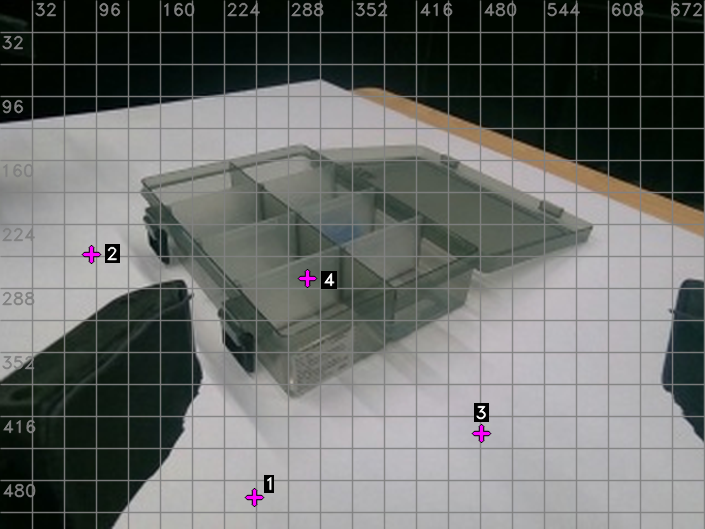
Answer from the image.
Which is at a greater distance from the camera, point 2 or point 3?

point 2

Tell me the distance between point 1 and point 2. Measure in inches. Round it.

9 inches

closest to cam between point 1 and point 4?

point 1

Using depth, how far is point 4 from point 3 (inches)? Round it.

5 inches

